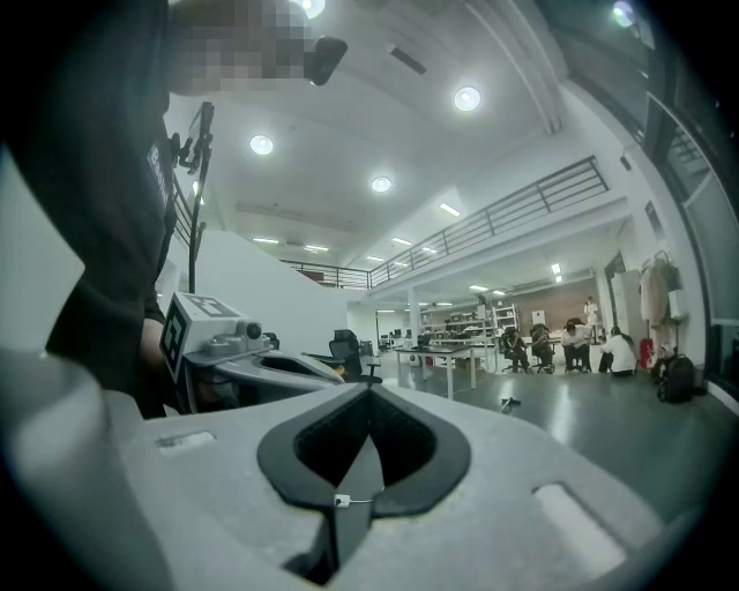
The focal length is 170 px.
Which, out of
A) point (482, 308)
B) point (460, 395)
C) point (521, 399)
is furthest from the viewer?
point (482, 308)

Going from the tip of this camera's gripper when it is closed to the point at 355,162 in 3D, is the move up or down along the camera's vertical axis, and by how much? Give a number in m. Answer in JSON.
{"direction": "up", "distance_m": 3.577}

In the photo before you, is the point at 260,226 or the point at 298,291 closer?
the point at 298,291

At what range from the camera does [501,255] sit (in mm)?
2683

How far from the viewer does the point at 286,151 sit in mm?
3355

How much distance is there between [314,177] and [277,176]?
1098 mm

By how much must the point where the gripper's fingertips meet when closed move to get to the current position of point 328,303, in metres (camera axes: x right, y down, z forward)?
(-1.119, 0.129, 4.317)

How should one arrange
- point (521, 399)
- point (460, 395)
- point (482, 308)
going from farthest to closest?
1. point (482, 308)
2. point (460, 395)
3. point (521, 399)

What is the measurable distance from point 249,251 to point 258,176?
2601 mm

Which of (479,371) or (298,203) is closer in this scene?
(479,371)

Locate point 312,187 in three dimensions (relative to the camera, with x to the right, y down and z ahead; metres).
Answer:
(-1.833, -3.346, 4.689)

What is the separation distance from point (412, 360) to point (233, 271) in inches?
182.55

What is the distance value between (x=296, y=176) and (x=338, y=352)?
4.953 metres

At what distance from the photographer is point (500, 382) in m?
2.221

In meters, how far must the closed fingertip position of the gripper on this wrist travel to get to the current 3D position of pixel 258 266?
4.218

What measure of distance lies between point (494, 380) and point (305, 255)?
8.771m

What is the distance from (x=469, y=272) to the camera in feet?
11.977

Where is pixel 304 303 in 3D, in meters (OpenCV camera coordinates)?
(-1.594, 0.166, 3.934)

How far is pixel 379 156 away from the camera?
12.184 ft

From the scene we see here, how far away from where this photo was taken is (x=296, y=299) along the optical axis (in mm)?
3818

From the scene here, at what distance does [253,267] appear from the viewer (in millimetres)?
3350

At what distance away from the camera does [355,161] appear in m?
3.849

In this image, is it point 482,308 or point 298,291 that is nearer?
point 482,308

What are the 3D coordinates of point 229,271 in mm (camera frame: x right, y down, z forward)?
(-2962, -503, 2996)

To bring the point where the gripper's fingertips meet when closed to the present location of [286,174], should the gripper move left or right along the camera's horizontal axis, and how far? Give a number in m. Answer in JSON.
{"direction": "left", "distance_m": 2.423}

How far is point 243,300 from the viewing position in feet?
9.994

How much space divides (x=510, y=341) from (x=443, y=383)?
2.143 metres
